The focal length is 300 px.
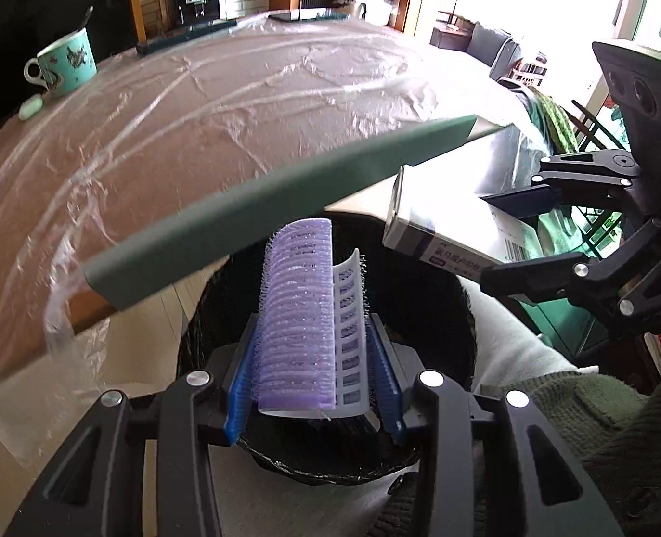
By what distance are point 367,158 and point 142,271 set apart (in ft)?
0.446

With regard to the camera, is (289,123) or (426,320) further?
(426,320)

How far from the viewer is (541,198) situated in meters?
0.138

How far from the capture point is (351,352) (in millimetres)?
90

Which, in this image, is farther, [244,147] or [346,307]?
[244,147]

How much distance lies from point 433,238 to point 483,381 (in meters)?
0.227

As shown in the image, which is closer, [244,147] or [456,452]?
[456,452]

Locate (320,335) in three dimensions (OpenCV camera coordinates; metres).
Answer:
(-0.003, 0.020, 0.086)

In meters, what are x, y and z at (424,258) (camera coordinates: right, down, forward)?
(0.041, -0.004, 0.125)

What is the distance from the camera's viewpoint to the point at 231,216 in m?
0.132

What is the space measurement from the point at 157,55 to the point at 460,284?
0.461 meters

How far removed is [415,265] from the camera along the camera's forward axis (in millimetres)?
286

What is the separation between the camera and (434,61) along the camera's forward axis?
1.041 feet

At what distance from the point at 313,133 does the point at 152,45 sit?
32.3 cm

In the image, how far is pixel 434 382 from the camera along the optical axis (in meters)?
0.075

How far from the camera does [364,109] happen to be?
21.6 centimetres

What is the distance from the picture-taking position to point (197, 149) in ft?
0.567

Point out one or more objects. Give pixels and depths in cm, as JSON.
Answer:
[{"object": "black-lined bin", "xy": [436, 324], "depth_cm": 28.0}, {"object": "box", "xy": [436, 238], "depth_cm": 11.6}, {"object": "purple hair roller", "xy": [301, 315], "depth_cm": 8.9}]
